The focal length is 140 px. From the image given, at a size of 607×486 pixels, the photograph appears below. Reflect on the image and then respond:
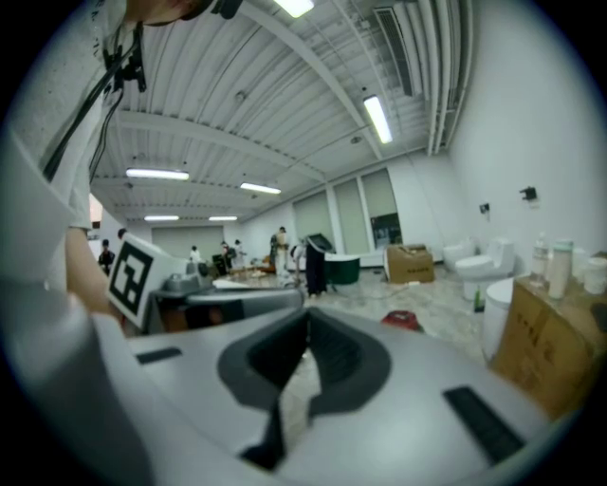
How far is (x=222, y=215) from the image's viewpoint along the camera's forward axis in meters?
5.396

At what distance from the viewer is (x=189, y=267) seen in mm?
134

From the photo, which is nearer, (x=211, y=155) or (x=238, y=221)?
(x=211, y=155)

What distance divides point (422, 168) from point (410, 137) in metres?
0.792

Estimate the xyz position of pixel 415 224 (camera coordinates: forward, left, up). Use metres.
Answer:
(2.891, -2.540, 0.326)

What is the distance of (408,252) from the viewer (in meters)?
2.135

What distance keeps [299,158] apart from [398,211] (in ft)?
8.918

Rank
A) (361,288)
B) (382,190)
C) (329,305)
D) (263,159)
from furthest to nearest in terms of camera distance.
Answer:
1. (382,190)
2. (263,159)
3. (361,288)
4. (329,305)

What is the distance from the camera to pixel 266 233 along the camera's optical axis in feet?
20.194

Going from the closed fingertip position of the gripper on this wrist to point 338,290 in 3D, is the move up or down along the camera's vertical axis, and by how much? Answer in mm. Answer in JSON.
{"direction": "down", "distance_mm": 927}

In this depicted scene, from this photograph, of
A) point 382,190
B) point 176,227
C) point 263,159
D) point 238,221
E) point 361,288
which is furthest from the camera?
point 238,221

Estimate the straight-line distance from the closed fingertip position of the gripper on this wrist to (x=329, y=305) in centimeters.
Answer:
215.8

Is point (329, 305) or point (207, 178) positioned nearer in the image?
point (329, 305)

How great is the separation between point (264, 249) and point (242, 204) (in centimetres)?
214.5

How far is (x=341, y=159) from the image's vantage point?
3.353m

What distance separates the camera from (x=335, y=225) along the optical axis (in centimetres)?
428.9

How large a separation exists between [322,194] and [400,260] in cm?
315.6

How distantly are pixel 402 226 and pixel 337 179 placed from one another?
229.3cm

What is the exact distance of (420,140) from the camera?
94.54 inches

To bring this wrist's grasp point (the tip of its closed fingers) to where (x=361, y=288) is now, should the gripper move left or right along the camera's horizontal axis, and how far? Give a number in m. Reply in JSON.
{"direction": "right", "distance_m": 0.995}

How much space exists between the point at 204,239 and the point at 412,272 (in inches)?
287.31

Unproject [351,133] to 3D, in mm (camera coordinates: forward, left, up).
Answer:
(2094, -752, 1818)

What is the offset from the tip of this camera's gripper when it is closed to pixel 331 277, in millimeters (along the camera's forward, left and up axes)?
(2802, -501, -770)

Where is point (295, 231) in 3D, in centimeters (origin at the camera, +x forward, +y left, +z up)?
(521.3, 45.6, 26.6)

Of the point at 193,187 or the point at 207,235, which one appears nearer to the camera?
the point at 193,187

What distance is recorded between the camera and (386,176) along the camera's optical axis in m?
3.307

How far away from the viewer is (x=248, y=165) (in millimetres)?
2972
